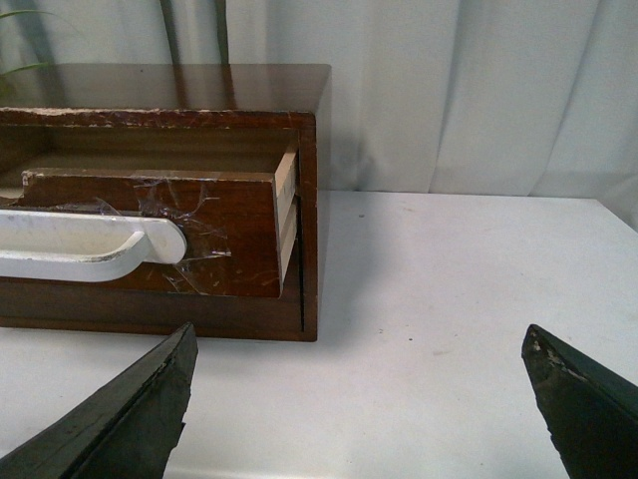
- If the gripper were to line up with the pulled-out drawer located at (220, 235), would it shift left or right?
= left
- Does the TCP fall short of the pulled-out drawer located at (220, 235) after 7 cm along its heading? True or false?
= True.
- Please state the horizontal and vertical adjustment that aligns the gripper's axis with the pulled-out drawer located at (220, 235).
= 6.3 cm to the left, 3.5 cm down.
